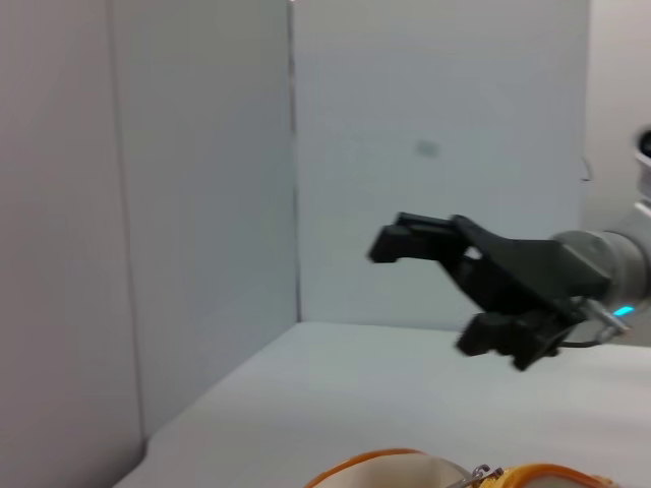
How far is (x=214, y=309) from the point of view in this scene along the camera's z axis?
0.746m

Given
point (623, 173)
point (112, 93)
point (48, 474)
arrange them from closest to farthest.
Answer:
point (48, 474) < point (112, 93) < point (623, 173)

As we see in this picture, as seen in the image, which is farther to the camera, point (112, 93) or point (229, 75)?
point (229, 75)

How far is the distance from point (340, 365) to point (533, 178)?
0.374m

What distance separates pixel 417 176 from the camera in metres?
0.916

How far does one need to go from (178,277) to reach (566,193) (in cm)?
53.7

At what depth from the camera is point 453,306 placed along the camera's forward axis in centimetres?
93.2

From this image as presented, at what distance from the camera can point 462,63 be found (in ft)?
2.856

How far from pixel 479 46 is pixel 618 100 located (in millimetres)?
637

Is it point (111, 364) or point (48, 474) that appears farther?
point (111, 364)

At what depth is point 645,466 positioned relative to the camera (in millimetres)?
546

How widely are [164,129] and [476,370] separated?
1.541ft

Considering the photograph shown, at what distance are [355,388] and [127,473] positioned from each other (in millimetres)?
269

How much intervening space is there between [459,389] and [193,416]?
0.302 m

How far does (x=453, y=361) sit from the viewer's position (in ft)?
2.657

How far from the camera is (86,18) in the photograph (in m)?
0.529

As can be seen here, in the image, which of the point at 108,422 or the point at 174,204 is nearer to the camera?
the point at 108,422

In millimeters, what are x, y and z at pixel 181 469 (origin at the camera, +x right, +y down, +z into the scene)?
(-124, 202, 567)

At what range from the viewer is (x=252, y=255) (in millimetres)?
842

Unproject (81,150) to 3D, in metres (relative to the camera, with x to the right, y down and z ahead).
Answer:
(-0.200, -0.081, 0.527)

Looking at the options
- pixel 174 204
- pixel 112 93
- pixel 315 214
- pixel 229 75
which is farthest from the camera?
pixel 315 214

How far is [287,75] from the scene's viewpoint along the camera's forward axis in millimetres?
932

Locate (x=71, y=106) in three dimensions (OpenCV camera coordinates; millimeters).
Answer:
(-203, -116, 515)
